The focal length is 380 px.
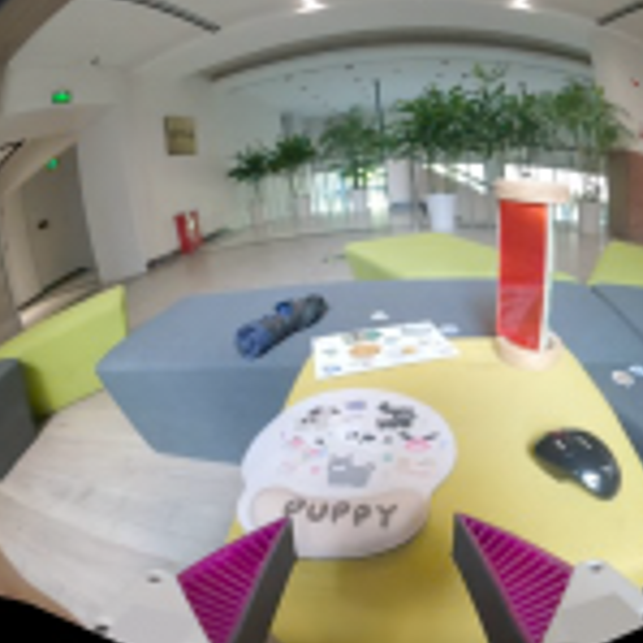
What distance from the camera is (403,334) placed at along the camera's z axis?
0.618 meters

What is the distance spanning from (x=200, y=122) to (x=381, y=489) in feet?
21.956

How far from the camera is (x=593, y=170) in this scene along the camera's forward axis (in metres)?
3.462

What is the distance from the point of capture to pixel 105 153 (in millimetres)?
4084

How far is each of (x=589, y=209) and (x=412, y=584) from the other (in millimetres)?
4850

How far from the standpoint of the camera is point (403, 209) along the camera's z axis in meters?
5.700

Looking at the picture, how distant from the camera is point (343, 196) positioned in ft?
20.170

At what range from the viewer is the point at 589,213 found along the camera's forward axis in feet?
11.781

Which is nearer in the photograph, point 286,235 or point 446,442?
point 446,442

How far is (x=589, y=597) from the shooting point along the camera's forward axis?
2.29 inches

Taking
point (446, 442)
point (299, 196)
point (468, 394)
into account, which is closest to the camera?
point (446, 442)

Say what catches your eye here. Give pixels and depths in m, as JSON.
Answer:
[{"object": "yellow mat", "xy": [528, 528], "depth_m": 0.241}, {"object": "tall red cup", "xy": [524, 269], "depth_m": 0.438}, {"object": "tabletop", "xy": [334, 614], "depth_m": 0.238}, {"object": "black mouse", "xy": [576, 459], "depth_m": 0.269}]

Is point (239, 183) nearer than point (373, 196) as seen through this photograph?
No

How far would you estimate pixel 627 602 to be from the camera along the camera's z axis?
0.159 ft

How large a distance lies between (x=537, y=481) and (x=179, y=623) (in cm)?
33.1

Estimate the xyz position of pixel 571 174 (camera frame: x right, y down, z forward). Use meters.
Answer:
(3.049, -1.993, 3.731)

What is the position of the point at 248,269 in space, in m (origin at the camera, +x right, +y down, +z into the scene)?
(-0.696, -0.499, 3.515)

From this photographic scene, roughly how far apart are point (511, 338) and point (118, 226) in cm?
516.9
